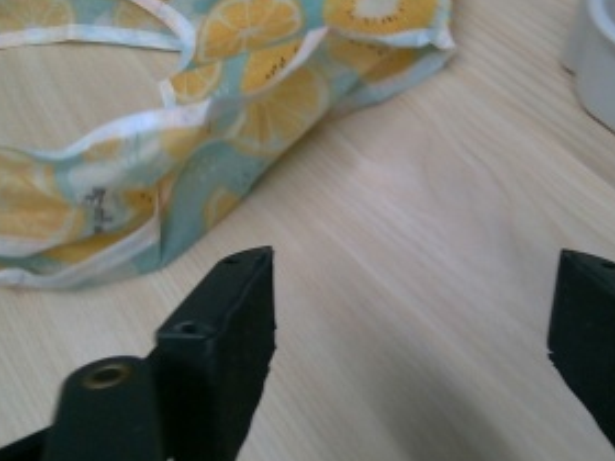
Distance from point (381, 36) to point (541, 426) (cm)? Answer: 15.0
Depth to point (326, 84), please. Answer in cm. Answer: 18.1
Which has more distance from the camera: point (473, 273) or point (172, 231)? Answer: point (172, 231)
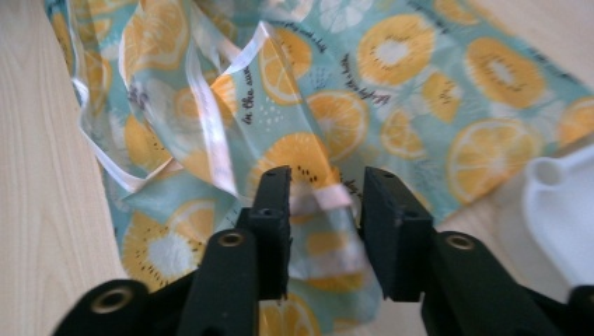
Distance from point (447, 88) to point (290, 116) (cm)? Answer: 10.6
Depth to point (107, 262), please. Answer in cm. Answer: 18.0
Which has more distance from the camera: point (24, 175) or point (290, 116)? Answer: point (24, 175)
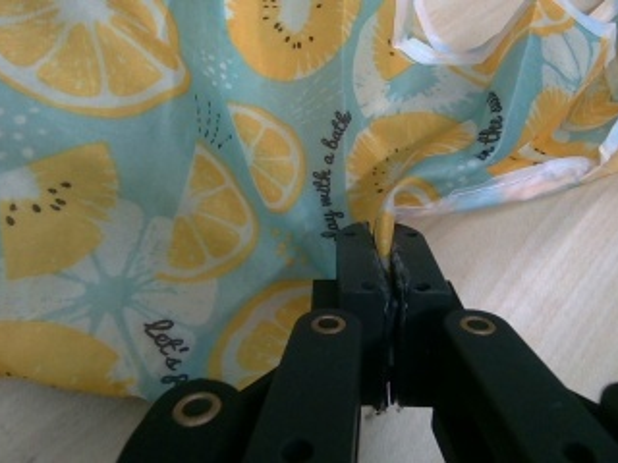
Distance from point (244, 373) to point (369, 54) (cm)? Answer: 10.7
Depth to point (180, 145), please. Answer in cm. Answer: 11.4
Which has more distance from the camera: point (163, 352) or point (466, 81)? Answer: point (466, 81)
